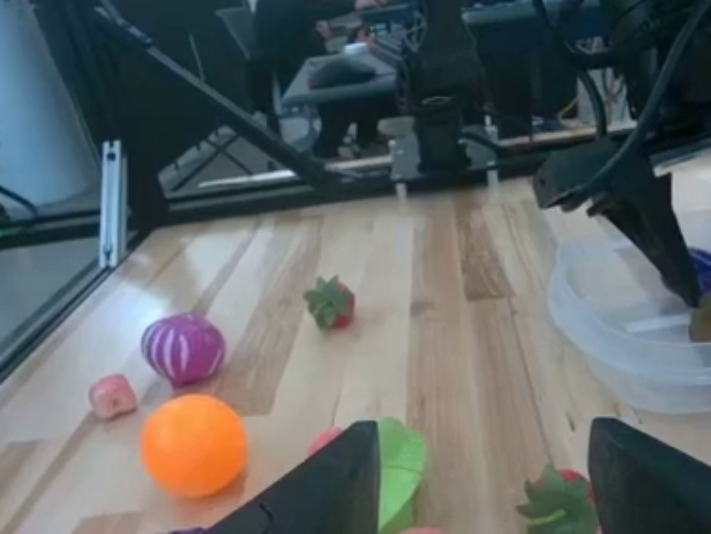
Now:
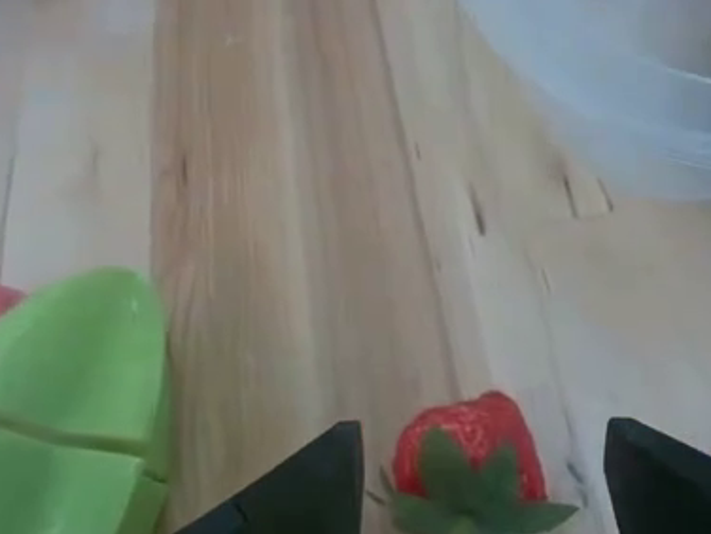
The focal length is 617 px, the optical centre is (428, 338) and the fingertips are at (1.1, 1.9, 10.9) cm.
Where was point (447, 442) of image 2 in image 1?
[555, 472]
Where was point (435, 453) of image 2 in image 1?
[545, 482]
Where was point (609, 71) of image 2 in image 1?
[628, 344]
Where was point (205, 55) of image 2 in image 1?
[434, 359]
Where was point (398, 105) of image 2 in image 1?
[530, 381]
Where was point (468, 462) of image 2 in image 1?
[564, 480]
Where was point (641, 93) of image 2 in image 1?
[644, 353]
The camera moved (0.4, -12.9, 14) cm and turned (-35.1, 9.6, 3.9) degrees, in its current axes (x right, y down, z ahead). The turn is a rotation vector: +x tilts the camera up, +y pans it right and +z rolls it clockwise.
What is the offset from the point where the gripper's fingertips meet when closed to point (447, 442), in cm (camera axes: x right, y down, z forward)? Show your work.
In image 1: (555, 472)
Lens distortion: small
With the camera's turn undone = (555, 472) rotated by (35.1, -9.6, -3.9) degrees = (447, 73)
Shift in y = 73 - 442 = -369 px
Pixels from centre = 73 - 338 = -265 px
Depth = (focal length · move down - pixels from centre · move ahead) / shift = (617 · (-12.9) - (-265) · 14) / (-369) = (-7959.3 - (-3710)) / (-369) = -4249.3 / (-369) = 11.5 cm
Right of the camera = (x - centre x) · depth / focal length = (447 - 428) · 11.5 / 617 = 0.4 cm
Down from the camera = (y - centre y) · depth / focal length = (442 - 338) · 11.5 / 617 = 1.9 cm
Offset = (right, down, depth) - fingertips = (0.4, 1.9, 11.5) - (1.1, 1.9, 10.9) = (-0.7, 0.0, 0.6) cm
Between the fingers? maybe
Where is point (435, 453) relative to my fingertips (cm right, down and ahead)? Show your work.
In image 1: (545, 482)
Lens distortion: small
With the camera's turn undone = (545, 482) rotated by (35.1, -9.6, -3.9) degrees = (437, 84)
Shift in y = 84 - 453 = -369 px
Pixels from centre = 84 - 338 = -254 px
Depth = (focal length · move down - pixels from centre · move ahead) / shift = (617 · (-12.9) - (-254) · 14) / (-369) = (-7959.3 - (-3556)) / (-369) = -4403.3 / (-369) = 11.9 cm
Right of the camera = (x - centre x) · depth / focal length = (435 - 428) · 11.9 / 617 = 0.1 cm
Down from the camera = (y - centre y) · depth / focal length = (453 - 338) · 11.9 / 617 = 2.2 cm
Offset = (right, down, depth) - fingertips = (0.1, 2.2, 11.9) - (1.1, 1.9, 10.9) = (-1.0, 0.3, 1.0) cm
Between the fingers? maybe
